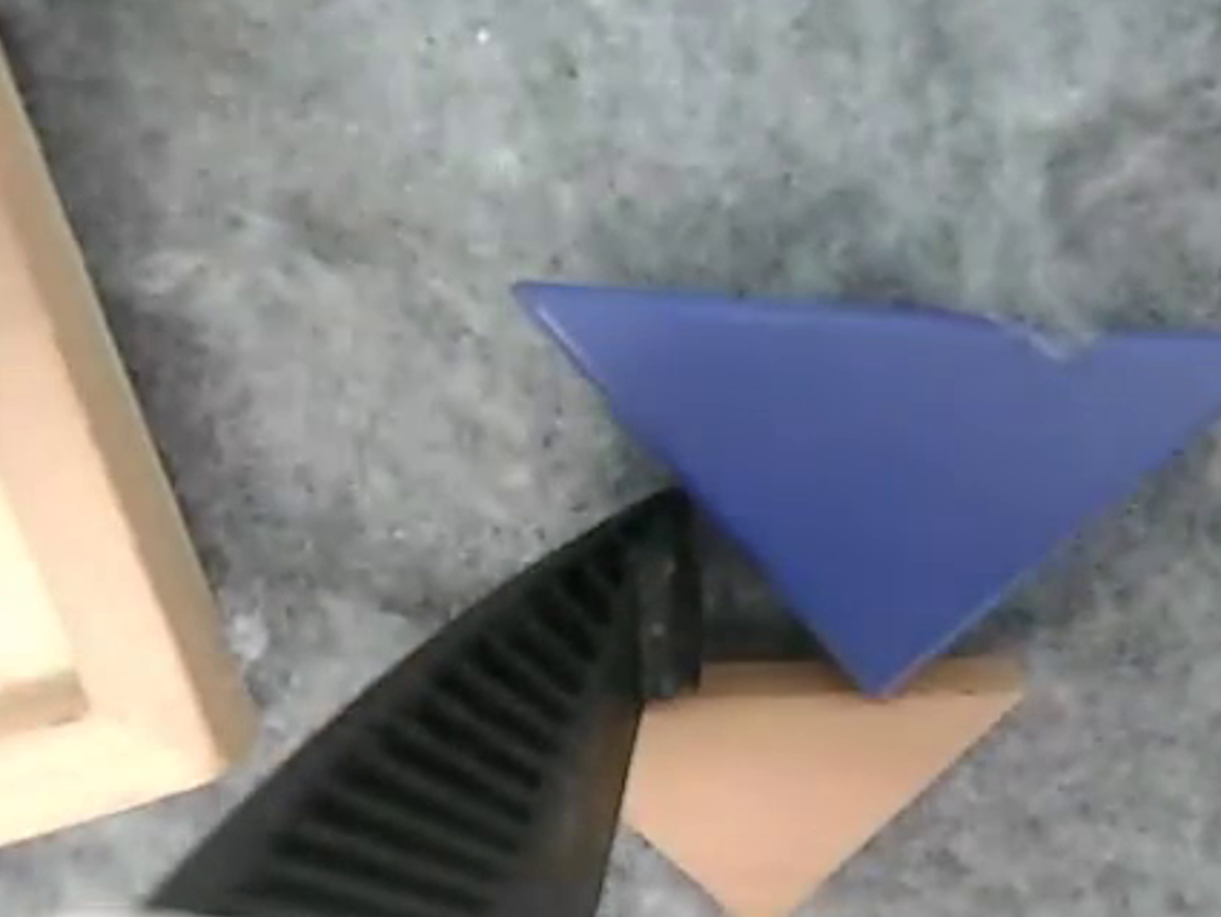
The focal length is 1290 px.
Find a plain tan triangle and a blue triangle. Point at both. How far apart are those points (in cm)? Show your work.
Plain tan triangle: at (766, 775), depth ~ 11.8 cm
Blue triangle: at (895, 459), depth ~ 11.2 cm
Difference in the image plane ~ 3.1 cm
Depth difference = 11.8 - 11.2 = 0.6 cm
Distance = sqrt(difference in the image plane**2 + depth difference**2) = sqrt(3.1**2 + 0.6**2) = 3.2 cm
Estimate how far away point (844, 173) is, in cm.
11.6
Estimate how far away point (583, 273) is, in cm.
11.8
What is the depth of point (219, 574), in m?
0.12
